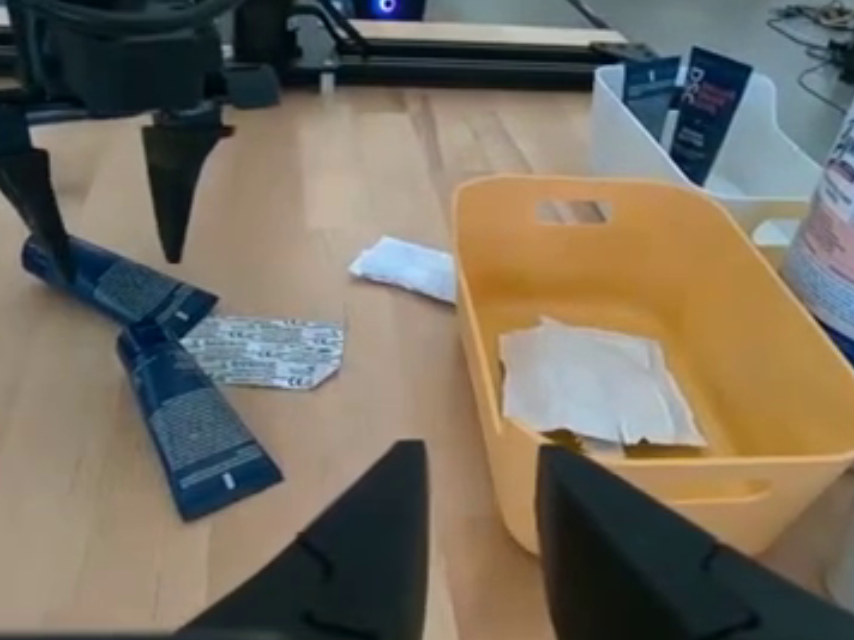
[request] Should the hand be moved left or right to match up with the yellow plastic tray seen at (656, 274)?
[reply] right
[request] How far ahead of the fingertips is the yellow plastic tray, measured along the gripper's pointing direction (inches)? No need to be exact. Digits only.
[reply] 13
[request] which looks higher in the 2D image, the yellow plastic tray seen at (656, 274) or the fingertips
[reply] the yellow plastic tray seen at (656, 274)
